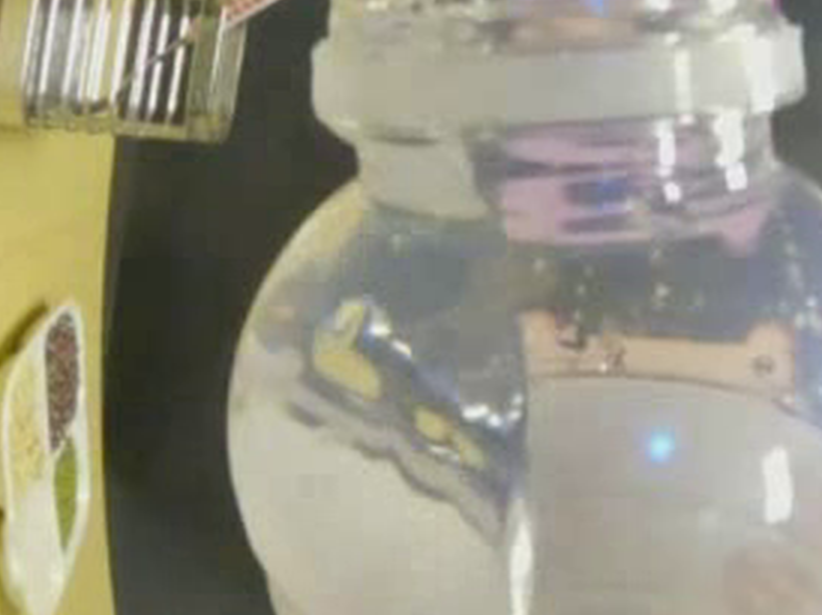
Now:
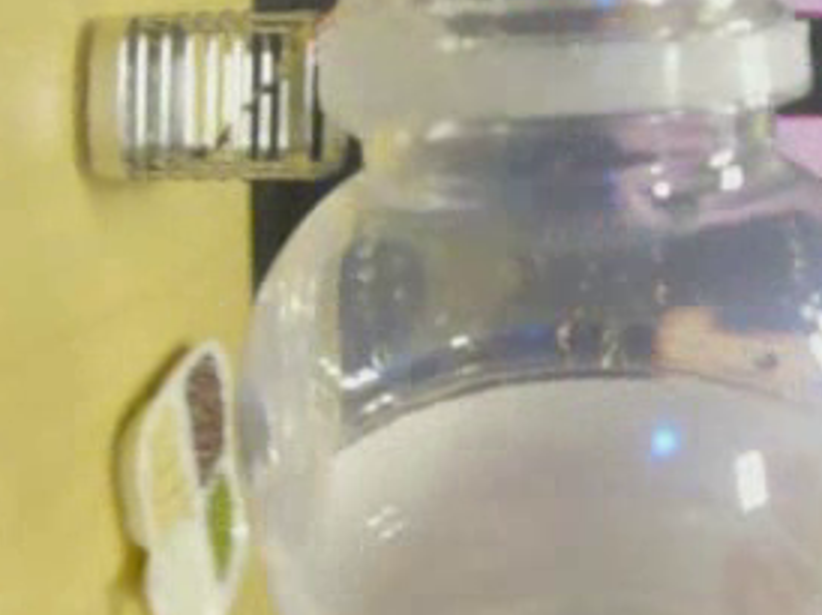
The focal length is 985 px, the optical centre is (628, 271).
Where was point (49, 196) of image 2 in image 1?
out of view
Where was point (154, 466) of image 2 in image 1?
[13, 421]
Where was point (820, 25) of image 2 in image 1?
hidden
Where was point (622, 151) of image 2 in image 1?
moved
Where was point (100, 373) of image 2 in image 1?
out of view
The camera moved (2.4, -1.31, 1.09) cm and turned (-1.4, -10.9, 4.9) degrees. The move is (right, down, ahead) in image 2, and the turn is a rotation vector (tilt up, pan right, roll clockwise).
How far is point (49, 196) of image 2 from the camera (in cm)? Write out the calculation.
Same point in image 1: out of view, so can't triangulate
Depth ~ 32.6 cm
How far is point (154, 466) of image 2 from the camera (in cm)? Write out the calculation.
Same point in image 1: (13, 421)
Lens distortion: too large to triangulate
Depth ~ 38.0 cm
